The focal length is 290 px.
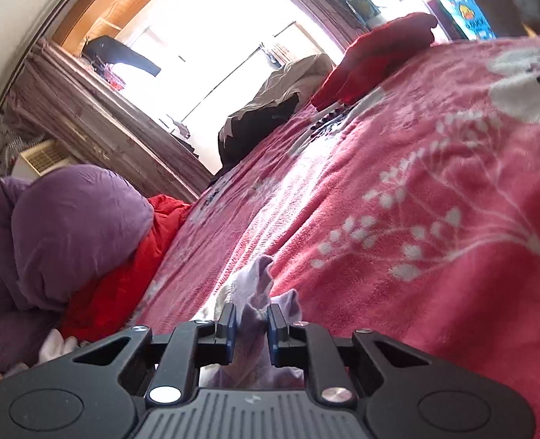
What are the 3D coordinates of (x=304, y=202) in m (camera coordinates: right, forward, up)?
(0.039, 0.330, 0.019)

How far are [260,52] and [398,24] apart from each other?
3.017 metres

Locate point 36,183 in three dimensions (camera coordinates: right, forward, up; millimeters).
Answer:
(-620, 594, 110)

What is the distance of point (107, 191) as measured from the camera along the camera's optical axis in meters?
0.730

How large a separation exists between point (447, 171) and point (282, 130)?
627mm

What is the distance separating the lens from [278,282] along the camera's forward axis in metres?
0.258

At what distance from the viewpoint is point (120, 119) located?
1.915 meters

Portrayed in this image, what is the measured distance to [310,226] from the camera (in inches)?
11.38

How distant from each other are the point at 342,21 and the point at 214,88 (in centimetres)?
190.7

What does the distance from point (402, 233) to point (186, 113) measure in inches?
136.67

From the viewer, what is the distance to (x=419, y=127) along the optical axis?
0.870 ft

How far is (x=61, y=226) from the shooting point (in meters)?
0.575

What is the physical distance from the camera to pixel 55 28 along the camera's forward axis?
154.0 cm

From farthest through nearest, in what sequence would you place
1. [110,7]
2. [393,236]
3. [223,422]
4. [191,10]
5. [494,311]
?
[191,10], [110,7], [393,236], [494,311], [223,422]

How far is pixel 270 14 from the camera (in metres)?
2.772

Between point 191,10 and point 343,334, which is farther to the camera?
point 191,10

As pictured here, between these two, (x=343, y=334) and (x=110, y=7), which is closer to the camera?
(x=343, y=334)

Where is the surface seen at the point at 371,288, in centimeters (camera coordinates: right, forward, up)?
(6.7, 17.9, -4.4)

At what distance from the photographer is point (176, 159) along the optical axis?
2133 millimetres

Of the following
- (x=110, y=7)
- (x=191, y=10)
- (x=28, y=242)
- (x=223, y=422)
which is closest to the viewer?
(x=223, y=422)

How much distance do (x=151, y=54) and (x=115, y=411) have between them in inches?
152.06

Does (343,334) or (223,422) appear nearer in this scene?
(223,422)

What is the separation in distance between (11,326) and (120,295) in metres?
0.464
